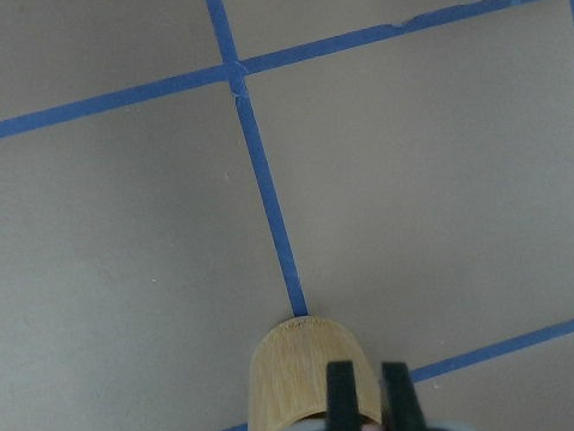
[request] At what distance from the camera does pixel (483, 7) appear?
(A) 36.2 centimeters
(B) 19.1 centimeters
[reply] A
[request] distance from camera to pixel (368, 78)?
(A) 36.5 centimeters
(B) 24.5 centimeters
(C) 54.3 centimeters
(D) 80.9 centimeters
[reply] A
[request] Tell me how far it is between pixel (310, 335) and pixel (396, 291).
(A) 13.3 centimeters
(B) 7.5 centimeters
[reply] B
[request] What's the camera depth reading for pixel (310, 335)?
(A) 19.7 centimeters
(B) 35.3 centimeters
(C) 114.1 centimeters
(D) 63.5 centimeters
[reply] B
